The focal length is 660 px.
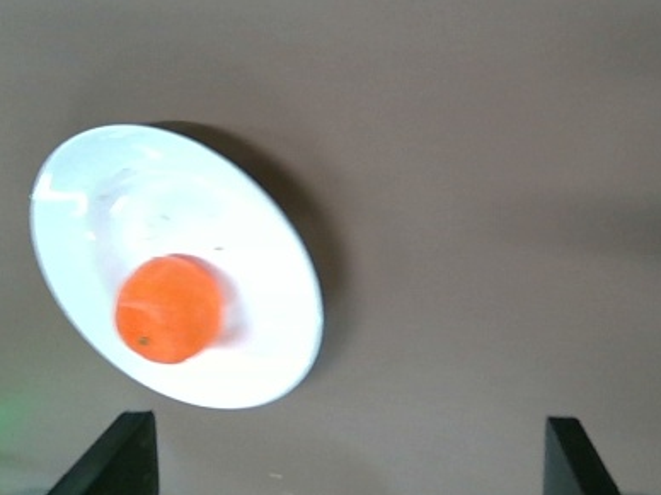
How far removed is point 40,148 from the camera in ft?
1.640

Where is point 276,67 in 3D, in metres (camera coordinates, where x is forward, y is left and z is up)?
(0.389, 0.032, 0.107)

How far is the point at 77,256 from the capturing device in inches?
19.71

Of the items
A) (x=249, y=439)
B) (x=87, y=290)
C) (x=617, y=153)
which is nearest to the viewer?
(x=617, y=153)

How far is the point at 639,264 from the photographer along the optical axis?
35.7cm

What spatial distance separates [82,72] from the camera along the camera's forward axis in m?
0.449

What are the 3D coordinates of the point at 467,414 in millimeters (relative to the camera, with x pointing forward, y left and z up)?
(459, -95, -115)

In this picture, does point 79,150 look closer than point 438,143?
No

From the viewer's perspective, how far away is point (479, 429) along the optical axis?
46.2 centimetres

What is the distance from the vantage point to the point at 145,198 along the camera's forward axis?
18.44 inches

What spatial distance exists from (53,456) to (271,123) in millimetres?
468

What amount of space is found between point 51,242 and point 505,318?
1.061ft

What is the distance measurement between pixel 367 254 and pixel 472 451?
168 mm

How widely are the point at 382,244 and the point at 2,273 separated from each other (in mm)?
352

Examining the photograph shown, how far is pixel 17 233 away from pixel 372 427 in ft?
1.054

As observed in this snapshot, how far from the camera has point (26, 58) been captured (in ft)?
1.520

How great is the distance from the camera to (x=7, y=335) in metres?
0.629

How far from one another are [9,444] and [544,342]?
1.877 ft

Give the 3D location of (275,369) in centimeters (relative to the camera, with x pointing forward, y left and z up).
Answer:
(47.5, 3.7, -8.5)

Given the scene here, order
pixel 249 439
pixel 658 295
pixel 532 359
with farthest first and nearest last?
pixel 249 439, pixel 532 359, pixel 658 295

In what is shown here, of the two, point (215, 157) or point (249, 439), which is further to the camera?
point (249, 439)

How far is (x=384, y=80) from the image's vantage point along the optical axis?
366mm

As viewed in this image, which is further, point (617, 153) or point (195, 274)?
point (195, 274)
